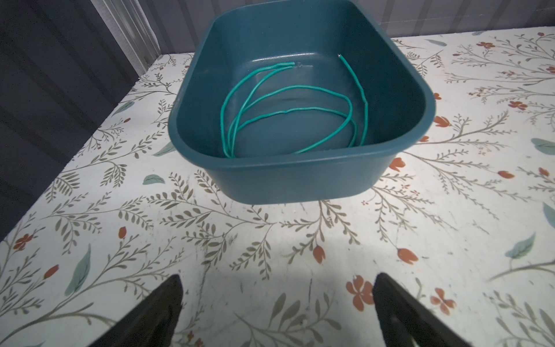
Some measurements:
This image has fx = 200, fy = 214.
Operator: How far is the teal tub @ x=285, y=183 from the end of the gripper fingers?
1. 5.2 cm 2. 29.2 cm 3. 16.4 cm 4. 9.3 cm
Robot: 1.
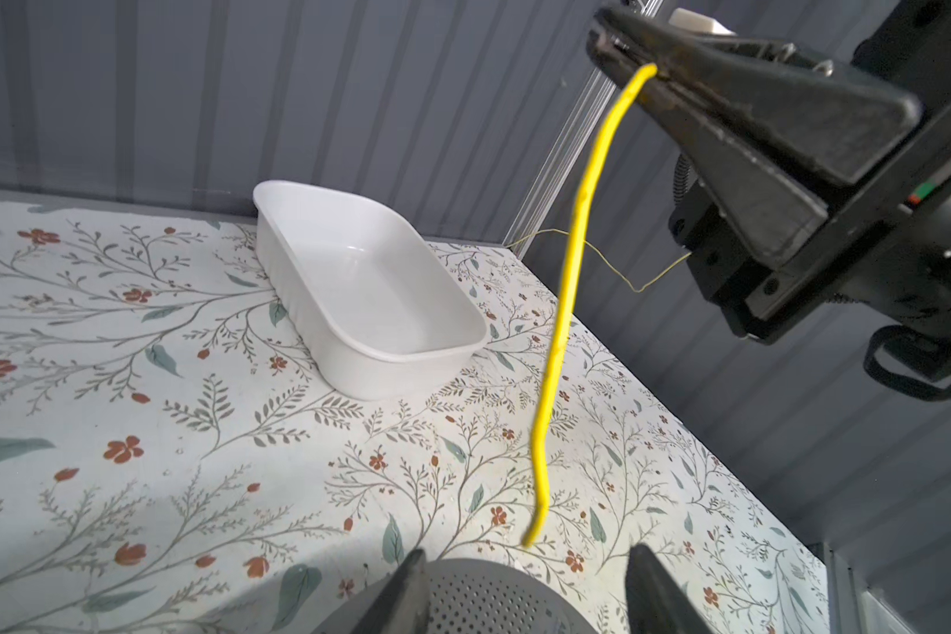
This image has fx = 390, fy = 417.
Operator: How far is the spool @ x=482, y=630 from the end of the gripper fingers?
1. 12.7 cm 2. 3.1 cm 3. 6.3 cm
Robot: 1.
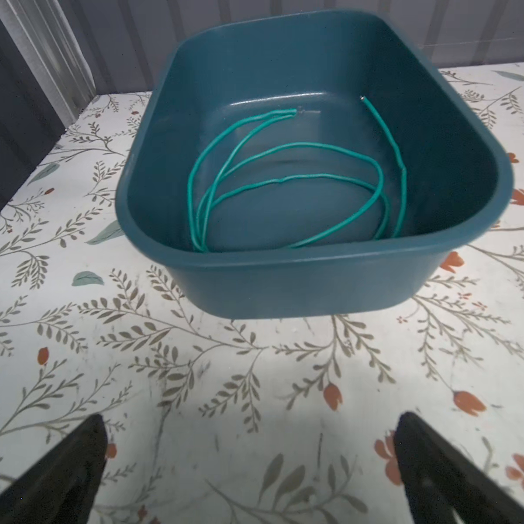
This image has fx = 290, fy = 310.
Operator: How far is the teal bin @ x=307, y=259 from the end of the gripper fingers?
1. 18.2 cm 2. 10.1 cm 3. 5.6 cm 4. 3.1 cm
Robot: 3.
